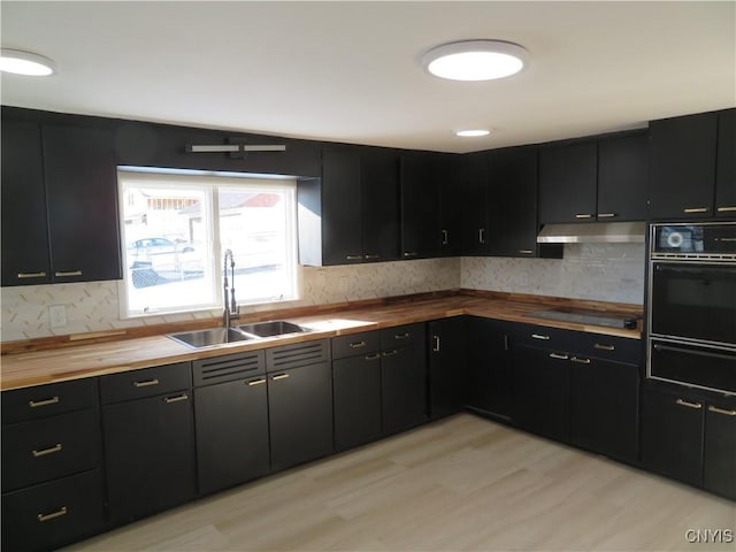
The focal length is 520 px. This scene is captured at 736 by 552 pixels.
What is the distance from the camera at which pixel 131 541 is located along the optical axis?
270 cm

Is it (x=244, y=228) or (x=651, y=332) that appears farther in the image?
(x=244, y=228)

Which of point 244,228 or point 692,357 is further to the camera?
point 244,228

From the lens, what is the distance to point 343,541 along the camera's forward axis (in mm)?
2672

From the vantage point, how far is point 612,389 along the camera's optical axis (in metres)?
3.44

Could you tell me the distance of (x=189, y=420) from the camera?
296 centimetres

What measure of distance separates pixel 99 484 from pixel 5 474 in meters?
0.43

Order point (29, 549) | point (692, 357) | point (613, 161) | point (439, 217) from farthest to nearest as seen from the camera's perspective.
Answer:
point (439, 217) > point (613, 161) > point (692, 357) > point (29, 549)

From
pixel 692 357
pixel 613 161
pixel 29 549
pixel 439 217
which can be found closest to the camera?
pixel 29 549

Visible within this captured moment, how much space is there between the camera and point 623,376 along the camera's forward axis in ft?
11.1

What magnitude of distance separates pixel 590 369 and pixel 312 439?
1.94m

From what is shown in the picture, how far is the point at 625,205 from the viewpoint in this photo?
3.54 meters

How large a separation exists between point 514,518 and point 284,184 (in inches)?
109

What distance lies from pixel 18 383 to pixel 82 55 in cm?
153

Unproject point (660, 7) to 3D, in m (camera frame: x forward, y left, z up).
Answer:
(1.52, -0.85, 0.78)

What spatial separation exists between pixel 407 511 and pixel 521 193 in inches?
101

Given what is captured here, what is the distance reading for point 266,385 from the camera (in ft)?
10.6

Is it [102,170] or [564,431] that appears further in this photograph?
[564,431]

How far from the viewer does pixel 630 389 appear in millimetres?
3344

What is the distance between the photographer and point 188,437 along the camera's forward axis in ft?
9.71

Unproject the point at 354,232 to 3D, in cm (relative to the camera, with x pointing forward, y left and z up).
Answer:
(403, 10, 33)

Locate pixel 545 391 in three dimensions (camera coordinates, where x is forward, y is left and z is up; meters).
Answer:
(3.80, -1.30, -0.85)

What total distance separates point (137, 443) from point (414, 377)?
2.03m
